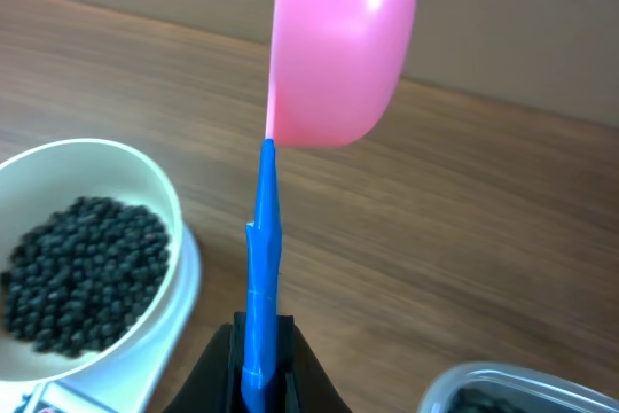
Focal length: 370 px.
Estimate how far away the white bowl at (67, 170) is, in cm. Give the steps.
Physical size ≈ 16.1 cm
Opposite edges: (4, 163), (92, 364)
Apparent size = √((92 - 4)² + (364 - 163)²) = 219 px
Distance = focal length × physical size / apparent size = 370 × 16.1 / 219 = 27.2 cm
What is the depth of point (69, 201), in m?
0.313
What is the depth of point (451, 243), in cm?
33.0
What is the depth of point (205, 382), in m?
0.064
